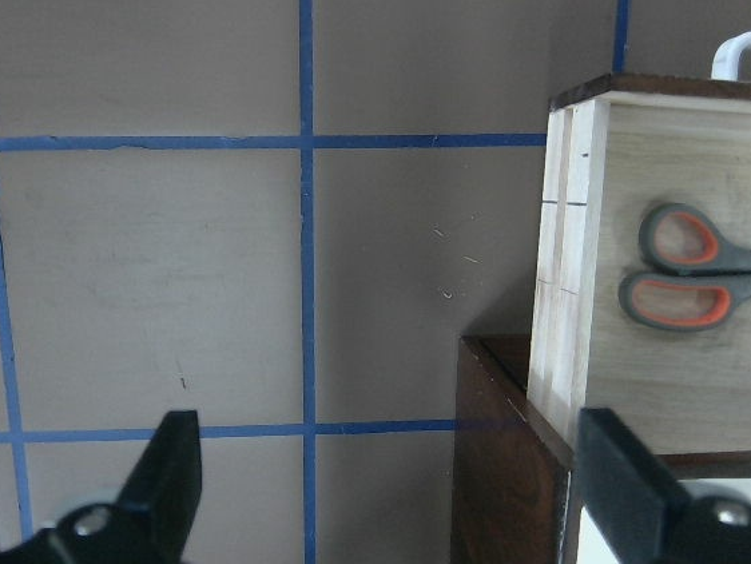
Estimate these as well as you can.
Query: Measure how far the handle near (682,304) is from the gripper's fingertips. A rough figure will do. Write numbers in words.
Result: Thirty centimetres.
Query: find the forward offset of the scissors from the fingertips along the gripper's pointing direction
A rough figure will do. Write numbers in words.
Result: Twenty-three centimetres.
Query: How far must the arm move sideways so the gripper is aligned with the scissors? A rough figure will do. Write numbers in words.
Result: Twenty-two centimetres to the right.
